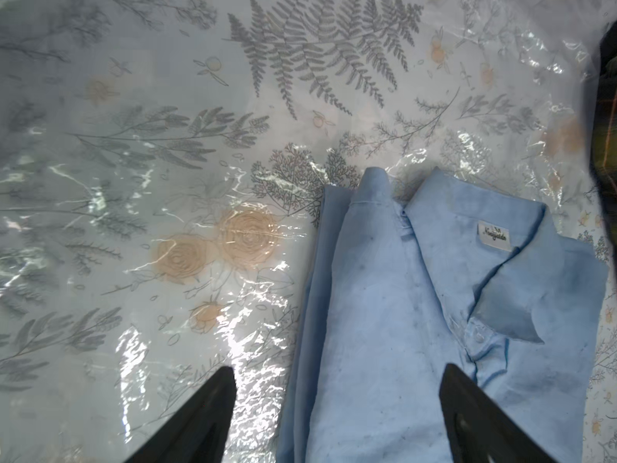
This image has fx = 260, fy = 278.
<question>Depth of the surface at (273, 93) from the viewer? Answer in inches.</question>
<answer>7.1 in.</answer>
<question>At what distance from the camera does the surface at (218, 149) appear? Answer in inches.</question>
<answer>Maybe 6.8 in.</answer>
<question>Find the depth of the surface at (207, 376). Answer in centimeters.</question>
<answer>The surface at (207, 376) sits about 17.7 cm away.</answer>
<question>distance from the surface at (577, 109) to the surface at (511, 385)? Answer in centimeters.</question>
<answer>28.5 cm or so.</answer>
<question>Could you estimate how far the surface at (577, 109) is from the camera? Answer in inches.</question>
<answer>Roughly 10.2 in from the viewpoint.</answer>
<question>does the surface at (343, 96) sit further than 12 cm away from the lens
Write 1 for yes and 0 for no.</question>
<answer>1</answer>
